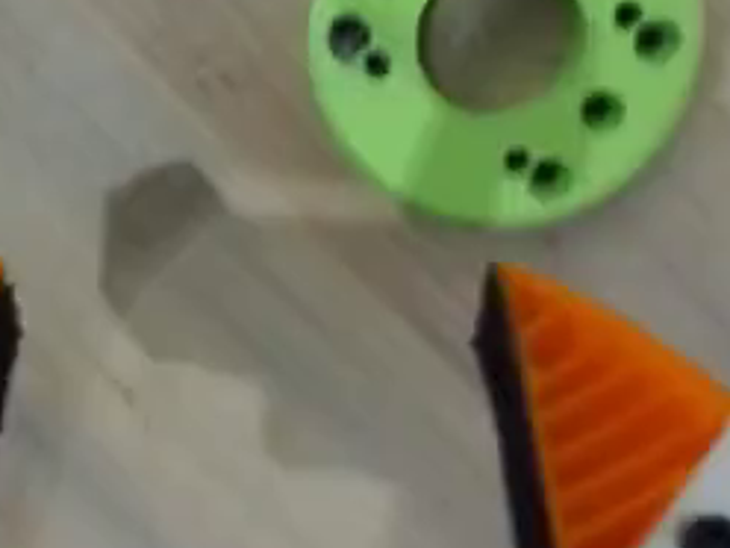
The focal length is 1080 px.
From the camera, the point at [16, 384] is more distant than the point at [481, 1] by 4.1 centimetres.
Checking the point at [366, 446] against the point at [607, 125], the farther from the camera turns out to be the point at [366, 446].
Between the point at [366, 446] and the point at [607, 125], the distance is 11.1 centimetres.
